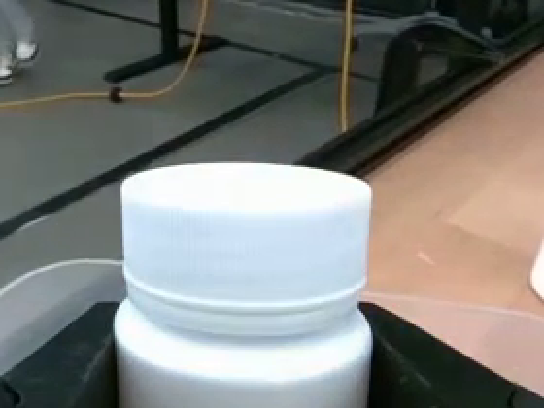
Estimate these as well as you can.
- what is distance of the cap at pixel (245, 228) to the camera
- around 8.4 centimetres
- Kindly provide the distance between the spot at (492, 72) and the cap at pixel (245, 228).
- around 44.0 centimetres
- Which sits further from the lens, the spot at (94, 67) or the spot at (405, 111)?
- the spot at (94, 67)
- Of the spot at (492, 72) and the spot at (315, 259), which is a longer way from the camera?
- the spot at (492, 72)
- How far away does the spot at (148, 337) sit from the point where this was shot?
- around 8.9 centimetres
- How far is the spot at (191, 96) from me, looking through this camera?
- around 247.8 centimetres
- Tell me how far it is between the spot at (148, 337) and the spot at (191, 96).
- around 244.9 centimetres
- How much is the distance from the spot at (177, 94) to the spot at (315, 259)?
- around 247.4 centimetres
